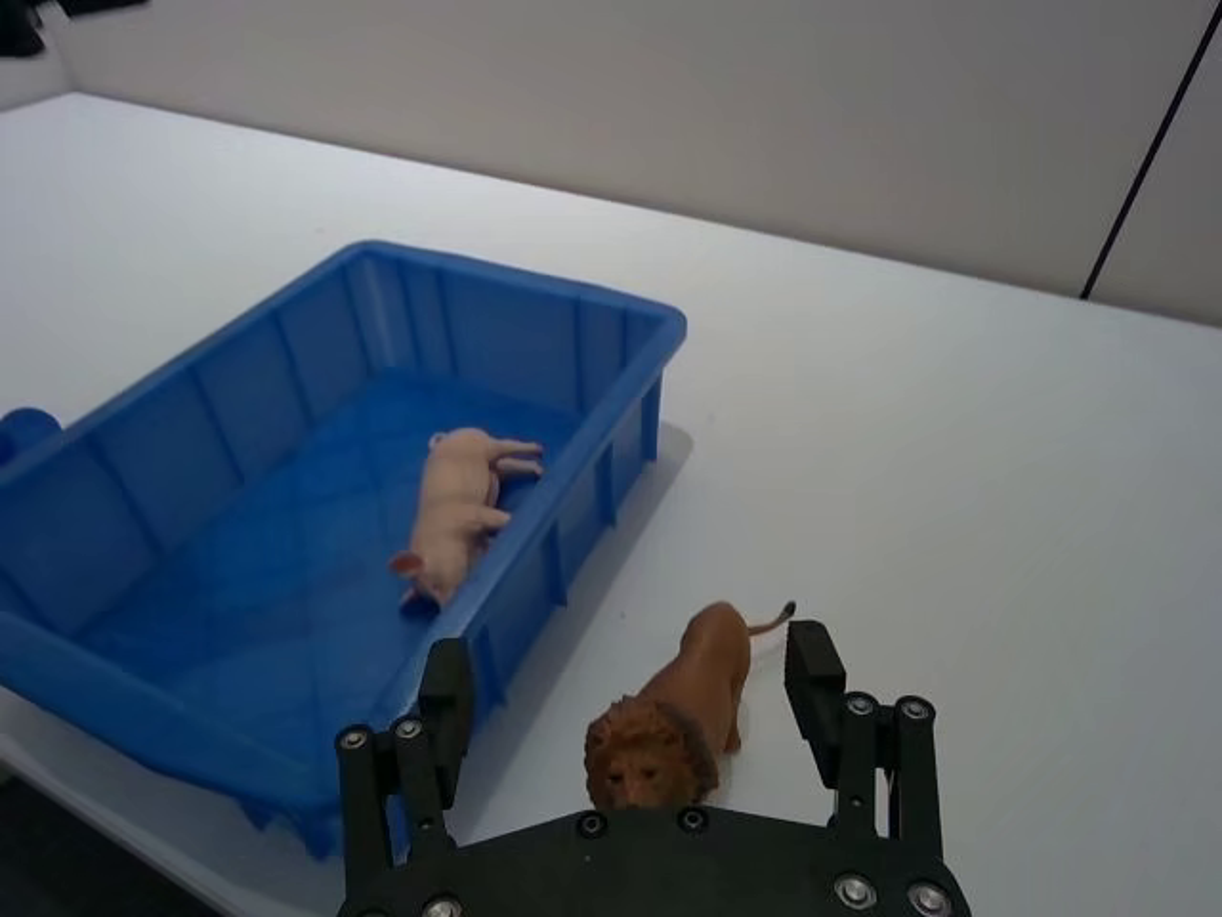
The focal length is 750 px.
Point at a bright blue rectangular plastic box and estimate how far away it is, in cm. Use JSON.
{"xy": [201, 612], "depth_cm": 29.3}
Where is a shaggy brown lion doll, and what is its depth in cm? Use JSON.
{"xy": [652, 749], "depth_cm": 17.9}
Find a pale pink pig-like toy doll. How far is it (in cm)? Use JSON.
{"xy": [468, 463], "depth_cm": 31.4}
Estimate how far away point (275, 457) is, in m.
0.35
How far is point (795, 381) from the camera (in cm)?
41.2
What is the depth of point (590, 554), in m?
0.32
